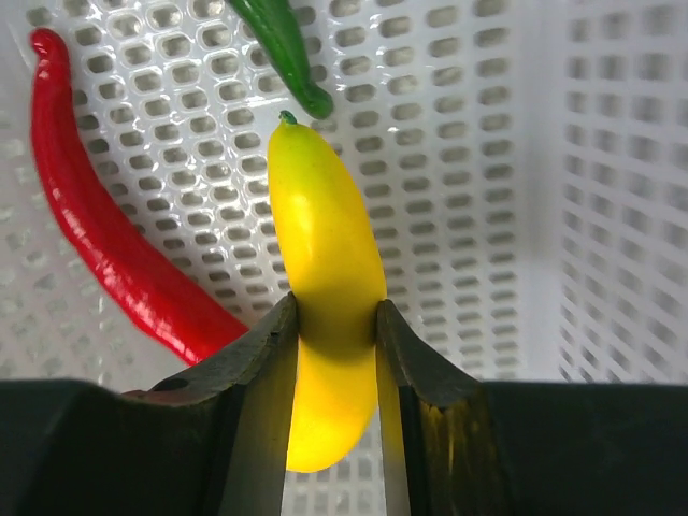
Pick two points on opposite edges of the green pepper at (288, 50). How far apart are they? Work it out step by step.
Actual size: about 1.3 cm
Edges: (271, 63), (303, 40)
Size in the image = sqrt((303 - 271)^2 + (63 - 40)^2) = 39 px
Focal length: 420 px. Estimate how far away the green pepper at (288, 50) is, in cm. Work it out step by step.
Distance = focal length * actual size / size in the image = 420 * 1.3 / 39 = 14.0 cm
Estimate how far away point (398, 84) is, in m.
0.155
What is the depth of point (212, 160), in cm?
17.4
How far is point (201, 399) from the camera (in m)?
0.061
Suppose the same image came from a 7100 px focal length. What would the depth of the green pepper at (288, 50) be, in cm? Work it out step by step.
Distance = focal length * actual size / size in the image = 7100 * 1.3 / 39 = 236.7 cm
